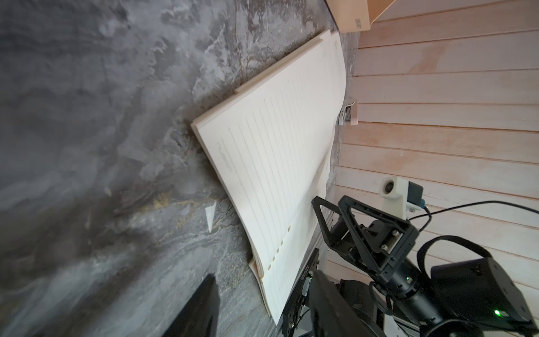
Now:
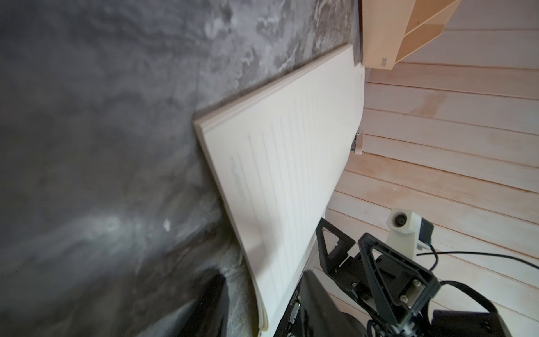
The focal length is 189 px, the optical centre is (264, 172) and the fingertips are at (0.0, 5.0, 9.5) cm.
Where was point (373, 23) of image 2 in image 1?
out of view
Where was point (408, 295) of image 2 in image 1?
[388, 244]
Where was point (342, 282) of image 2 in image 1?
[342, 250]
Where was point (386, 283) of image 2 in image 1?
[367, 236]
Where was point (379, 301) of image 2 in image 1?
[363, 252]
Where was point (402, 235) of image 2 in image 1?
[392, 200]
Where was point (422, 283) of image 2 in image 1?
[400, 231]
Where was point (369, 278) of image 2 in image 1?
[352, 234]
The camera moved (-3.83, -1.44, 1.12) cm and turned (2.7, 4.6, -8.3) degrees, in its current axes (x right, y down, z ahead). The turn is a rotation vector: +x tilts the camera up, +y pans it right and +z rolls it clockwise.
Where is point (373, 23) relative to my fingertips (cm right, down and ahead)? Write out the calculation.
Same point in image 1: out of view, so can't triangulate
Depth ~ 19.7 cm
Right of the camera ~ 11.4 cm
Down from the camera ~ -14.6 cm
From the fingertips = (right, down, depth) - fingertips = (11.4, -14.6, 19.7) - (0.0, 5.0, 9.5) = (11.4, -19.6, 10.2) cm
Would closing now pinch that exact spot? no
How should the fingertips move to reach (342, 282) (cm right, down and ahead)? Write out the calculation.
Same point in image 1: (342, 250)
Lens distortion: small
With the camera's turn undone = (342, 250) rotated by (-2.7, -4.6, 8.3) degrees = (314, 268)
Shift in x = 314 - 342 = -28 px
Pixels from centre = 314 - 264 = 50 px
Depth = (focal length * move right - pixels from centre * move ahead) / shift = (189 * (-3.83) - 50 * 1.12) / (-28) = (-723.87 - 56) / (-28) = -779.87 / (-28) = 27.9 cm
Right of the camera ~ 11.6 cm
Down from the camera ~ 15.3 cm
From the fingertips = (right, down, depth) - fingertips = (11.6, 15.3, 27.9) - (0.0, 5.0, 9.5) = (11.6, 10.3, 18.4) cm
Would closing now pinch that exact spot? no
